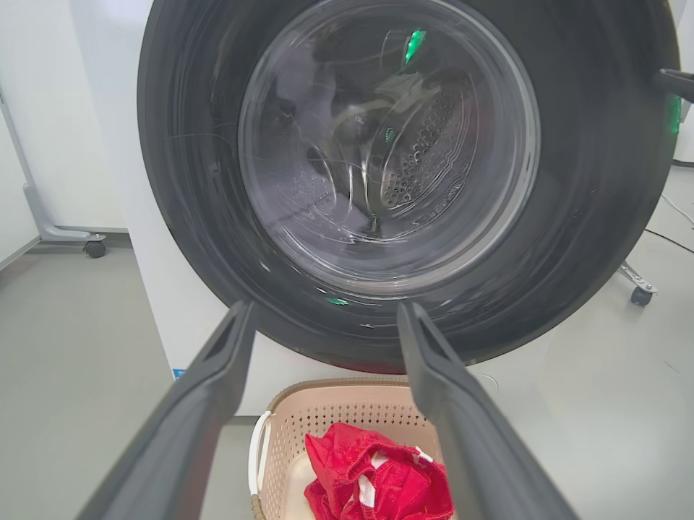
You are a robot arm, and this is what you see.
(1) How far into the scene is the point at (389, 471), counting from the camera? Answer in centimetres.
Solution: 40.7 centimetres
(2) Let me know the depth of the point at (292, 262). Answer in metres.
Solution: 0.436 metres
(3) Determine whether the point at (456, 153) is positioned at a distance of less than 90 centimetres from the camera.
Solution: yes
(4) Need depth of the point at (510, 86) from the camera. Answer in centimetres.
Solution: 34.3 centimetres
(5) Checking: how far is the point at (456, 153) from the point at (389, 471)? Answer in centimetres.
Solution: 36.5 centimetres
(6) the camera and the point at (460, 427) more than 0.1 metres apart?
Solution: no
